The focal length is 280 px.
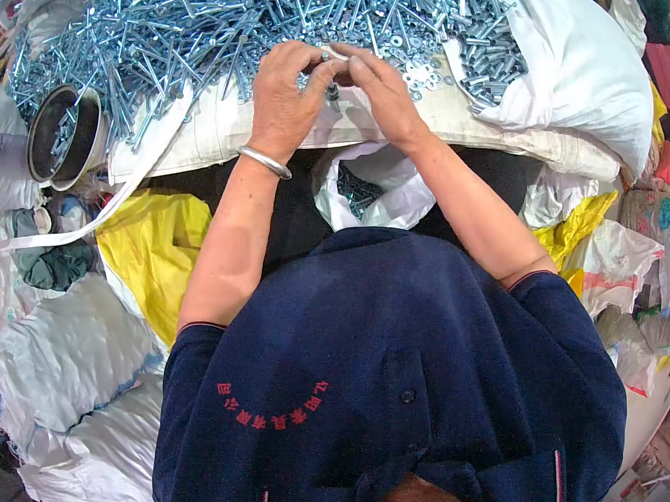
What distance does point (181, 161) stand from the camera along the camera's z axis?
366 millimetres

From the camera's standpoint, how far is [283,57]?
0.21 metres

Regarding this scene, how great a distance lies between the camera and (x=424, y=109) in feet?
1.19

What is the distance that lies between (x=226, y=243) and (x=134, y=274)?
33.9 cm

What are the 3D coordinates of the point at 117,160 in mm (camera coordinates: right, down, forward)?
(-391, -158, 362)

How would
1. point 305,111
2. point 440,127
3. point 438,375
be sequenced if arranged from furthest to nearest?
point 440,127 → point 305,111 → point 438,375

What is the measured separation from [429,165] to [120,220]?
61.5cm

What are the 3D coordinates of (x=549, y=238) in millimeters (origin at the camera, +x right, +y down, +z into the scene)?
(642, -32, 650)

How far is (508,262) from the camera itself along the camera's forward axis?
0.938ft

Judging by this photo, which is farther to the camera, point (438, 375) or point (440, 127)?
point (440, 127)

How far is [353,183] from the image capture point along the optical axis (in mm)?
833

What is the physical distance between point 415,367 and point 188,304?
248 mm

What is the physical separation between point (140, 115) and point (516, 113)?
611mm

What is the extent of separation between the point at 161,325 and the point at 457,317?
51.6 centimetres

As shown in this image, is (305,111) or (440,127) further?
(440,127)

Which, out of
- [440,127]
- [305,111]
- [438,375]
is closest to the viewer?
[438,375]

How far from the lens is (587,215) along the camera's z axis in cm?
55.1

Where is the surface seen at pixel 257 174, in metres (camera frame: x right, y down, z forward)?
(-0.079, -0.077, 0.265)

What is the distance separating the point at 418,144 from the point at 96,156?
21.07 inches

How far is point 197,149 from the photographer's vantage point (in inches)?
14.30

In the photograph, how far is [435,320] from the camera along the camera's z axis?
0.761ft

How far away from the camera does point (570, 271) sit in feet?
1.50
